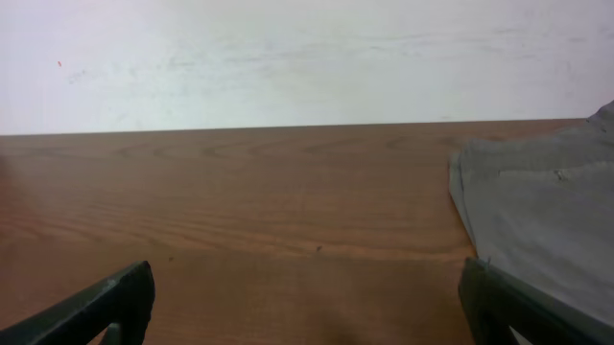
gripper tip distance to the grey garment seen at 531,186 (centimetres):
39.5
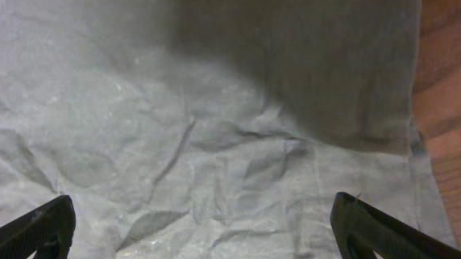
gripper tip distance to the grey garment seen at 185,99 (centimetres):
8.6
